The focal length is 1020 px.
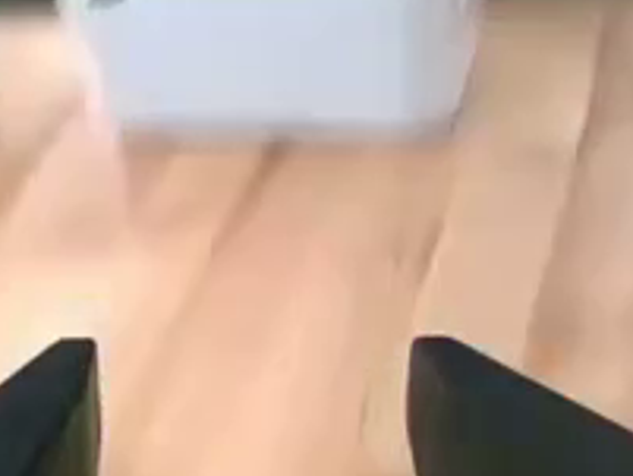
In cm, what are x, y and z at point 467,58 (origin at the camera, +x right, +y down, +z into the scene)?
(6.9, -8.5, 49.8)

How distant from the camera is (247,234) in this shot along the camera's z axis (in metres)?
0.445

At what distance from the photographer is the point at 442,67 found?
0.469 metres

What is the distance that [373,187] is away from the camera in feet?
1.513

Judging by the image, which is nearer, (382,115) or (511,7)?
(382,115)

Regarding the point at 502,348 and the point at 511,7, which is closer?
the point at 502,348

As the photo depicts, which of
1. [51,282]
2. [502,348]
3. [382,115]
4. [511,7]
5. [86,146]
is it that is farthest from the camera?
[511,7]

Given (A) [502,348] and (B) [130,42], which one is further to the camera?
(B) [130,42]

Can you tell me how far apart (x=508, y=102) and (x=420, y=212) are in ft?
0.311

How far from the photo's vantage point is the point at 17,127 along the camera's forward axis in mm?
559

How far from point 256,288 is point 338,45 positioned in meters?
0.122

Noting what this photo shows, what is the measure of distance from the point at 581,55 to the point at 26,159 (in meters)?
0.289

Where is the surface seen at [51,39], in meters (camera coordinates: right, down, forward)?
(-0.174, -0.130, 0.650)

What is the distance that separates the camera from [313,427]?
35.0 centimetres

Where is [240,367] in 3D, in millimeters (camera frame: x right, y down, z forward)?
(-29, 47, 378)

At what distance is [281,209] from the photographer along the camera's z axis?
457 millimetres

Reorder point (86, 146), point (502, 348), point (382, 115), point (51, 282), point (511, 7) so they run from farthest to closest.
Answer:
1. point (511, 7)
2. point (86, 146)
3. point (382, 115)
4. point (51, 282)
5. point (502, 348)

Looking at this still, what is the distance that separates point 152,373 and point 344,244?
10.1cm

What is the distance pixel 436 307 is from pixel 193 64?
185mm

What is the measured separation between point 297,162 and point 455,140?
7.3cm

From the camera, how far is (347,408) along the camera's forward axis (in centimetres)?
35.5

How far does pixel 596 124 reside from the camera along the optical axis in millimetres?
477

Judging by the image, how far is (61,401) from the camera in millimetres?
86
